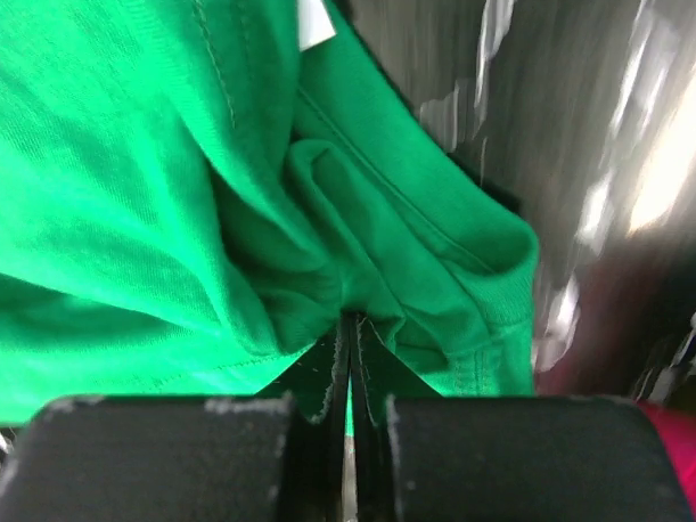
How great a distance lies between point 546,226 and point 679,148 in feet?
0.11

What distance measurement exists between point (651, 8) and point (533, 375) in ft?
0.36

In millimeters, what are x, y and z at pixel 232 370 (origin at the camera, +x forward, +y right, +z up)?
(144, -37, -35)

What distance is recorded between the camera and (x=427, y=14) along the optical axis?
0.09 m

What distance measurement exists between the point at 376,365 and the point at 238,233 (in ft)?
0.18

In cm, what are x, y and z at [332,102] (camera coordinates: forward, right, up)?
(10.8, -0.4, 3.9)

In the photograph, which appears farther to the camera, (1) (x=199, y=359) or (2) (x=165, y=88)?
(1) (x=199, y=359)

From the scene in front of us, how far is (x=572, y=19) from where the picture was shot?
0.287ft

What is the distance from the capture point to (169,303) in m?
0.13

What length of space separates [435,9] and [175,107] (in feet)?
0.20

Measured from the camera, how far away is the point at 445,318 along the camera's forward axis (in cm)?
13.0

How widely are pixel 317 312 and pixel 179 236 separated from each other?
4.4 cm

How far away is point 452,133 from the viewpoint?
0.351 ft

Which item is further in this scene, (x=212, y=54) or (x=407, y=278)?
(x=407, y=278)

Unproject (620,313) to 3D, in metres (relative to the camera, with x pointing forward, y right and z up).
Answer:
(0.127, 0.079, -0.015)

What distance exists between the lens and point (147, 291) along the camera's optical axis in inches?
5.07

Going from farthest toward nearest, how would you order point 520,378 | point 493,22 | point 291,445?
1. point 520,378
2. point 493,22
3. point 291,445

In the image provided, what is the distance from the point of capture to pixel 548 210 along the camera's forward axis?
0.11m

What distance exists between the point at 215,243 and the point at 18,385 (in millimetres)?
102

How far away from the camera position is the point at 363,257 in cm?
12.4

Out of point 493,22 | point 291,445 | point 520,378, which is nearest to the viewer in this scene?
point 291,445

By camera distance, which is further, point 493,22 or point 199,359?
point 199,359

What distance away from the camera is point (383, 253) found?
12.5 centimetres
